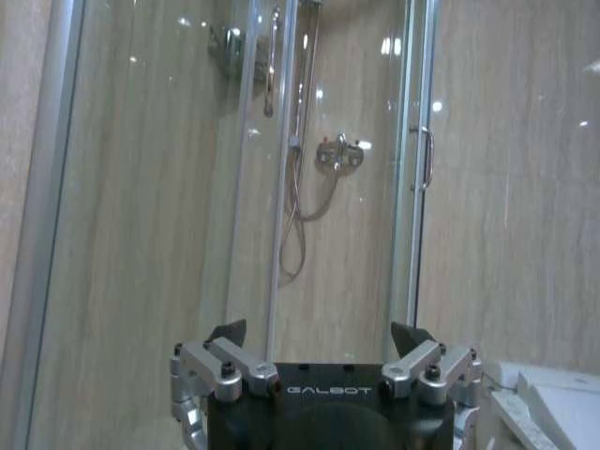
What's the camera depth reading for the point at (519, 54) in cm?
124.0 cm
I want to know how far the point at (378, 161) is from the camera. (Unit: cm)
127.4 cm
Please compute the straight-line distance between the point at (348, 25) and the point at (142, 186). (Unit: cm)
103.4 cm
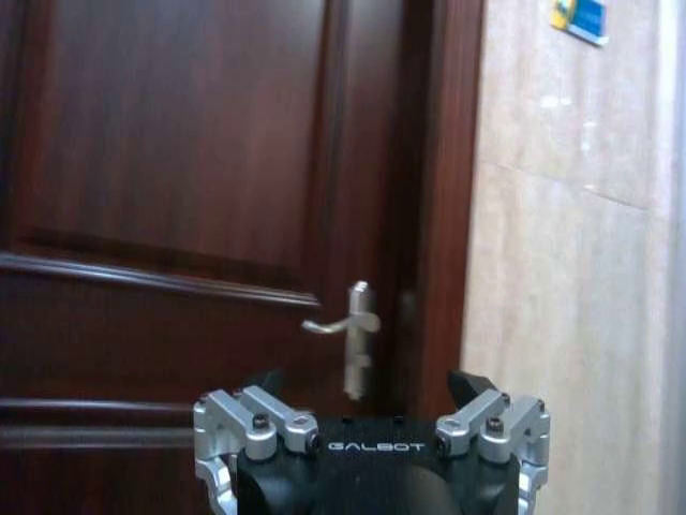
What's the camera depth reading for the point at (662, 371) in cm?
62.3 cm
I want to know how far the point at (25, 318) is from the camera. (Unit: cm)
41.9 cm
Please compute the straight-line distance between the point at (25, 318) and the point at (662, 371). (Unit: cm)
98.6 cm
